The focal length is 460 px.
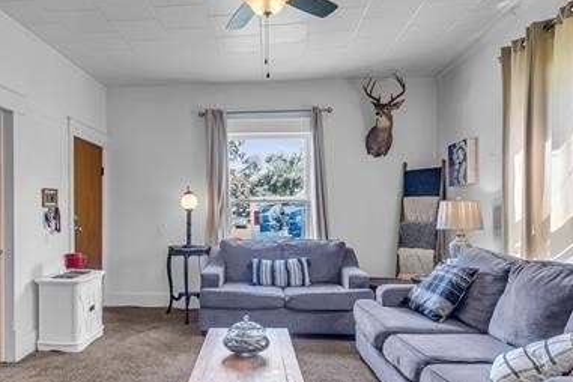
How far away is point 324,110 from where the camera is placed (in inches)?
230

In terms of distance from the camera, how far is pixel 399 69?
18.4 feet

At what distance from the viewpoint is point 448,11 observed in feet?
13.3

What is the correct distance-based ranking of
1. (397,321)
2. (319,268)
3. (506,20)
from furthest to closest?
(319,268) > (506,20) > (397,321)

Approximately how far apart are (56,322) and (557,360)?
3604 mm

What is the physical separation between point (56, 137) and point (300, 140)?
115 inches

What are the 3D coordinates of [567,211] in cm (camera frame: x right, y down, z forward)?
(178, 14, 332)

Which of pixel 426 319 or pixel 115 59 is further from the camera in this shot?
pixel 115 59

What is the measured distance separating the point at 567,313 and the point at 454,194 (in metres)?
2.94

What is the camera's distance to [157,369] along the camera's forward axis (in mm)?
3452

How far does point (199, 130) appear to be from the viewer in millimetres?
5799

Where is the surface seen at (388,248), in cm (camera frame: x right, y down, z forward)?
(120, 71, 588)

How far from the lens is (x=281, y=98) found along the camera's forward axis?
585cm

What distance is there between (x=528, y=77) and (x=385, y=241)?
2684 millimetres

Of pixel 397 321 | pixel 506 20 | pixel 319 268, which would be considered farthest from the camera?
pixel 319 268

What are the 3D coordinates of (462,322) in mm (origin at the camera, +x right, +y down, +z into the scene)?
(1163, 896, 3334)

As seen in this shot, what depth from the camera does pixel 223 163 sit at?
5.69 metres

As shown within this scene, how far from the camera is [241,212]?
233 inches

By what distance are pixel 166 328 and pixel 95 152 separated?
231 centimetres

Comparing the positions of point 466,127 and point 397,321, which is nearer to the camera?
point 397,321

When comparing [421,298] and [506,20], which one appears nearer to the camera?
[421,298]

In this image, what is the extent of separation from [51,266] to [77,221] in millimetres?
784

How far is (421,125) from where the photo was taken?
5.93 m
